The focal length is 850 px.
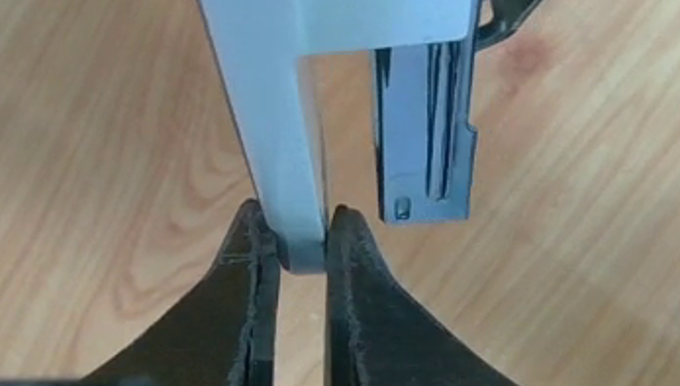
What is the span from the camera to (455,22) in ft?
0.28

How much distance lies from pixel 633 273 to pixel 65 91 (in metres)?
0.17

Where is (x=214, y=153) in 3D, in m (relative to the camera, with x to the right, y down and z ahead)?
(-0.035, -0.011, 0.233)

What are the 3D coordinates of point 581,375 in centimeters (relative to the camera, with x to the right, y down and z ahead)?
(7.5, 5.7, 27.2)

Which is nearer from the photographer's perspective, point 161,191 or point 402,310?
point 402,310

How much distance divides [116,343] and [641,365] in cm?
16.2

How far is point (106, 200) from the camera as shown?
23.4 cm

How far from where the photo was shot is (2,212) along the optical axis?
232 millimetres

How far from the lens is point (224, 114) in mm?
229

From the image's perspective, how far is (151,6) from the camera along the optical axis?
0.22m

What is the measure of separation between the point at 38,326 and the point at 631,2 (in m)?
0.19

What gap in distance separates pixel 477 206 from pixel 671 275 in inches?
2.62

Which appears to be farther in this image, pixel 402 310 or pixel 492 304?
pixel 492 304

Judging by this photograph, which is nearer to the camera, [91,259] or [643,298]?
[91,259]

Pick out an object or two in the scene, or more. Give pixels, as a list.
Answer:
- narrow grey metal rail (430, 140)

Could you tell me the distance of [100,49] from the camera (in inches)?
8.63

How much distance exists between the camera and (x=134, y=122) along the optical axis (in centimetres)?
22.7

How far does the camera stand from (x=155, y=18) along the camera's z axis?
0.715 feet
